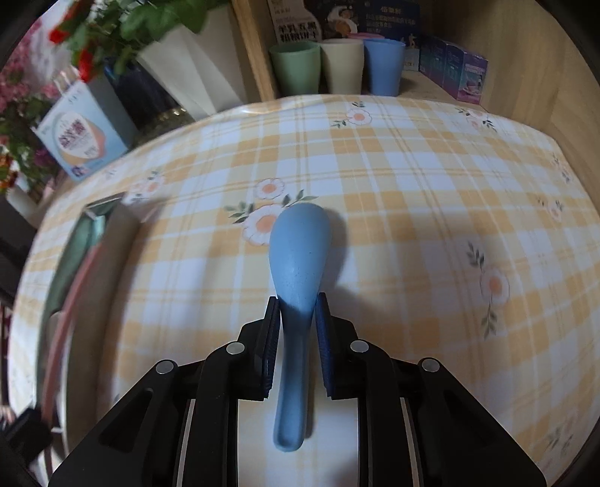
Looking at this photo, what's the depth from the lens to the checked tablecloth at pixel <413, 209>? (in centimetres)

16 cm

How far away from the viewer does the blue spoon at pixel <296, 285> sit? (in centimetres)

12 cm

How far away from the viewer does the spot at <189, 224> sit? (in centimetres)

19 cm

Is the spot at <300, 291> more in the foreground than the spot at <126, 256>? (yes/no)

Yes

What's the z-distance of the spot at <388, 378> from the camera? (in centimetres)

6 cm

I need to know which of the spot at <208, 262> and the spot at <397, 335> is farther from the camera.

The spot at <208, 262>

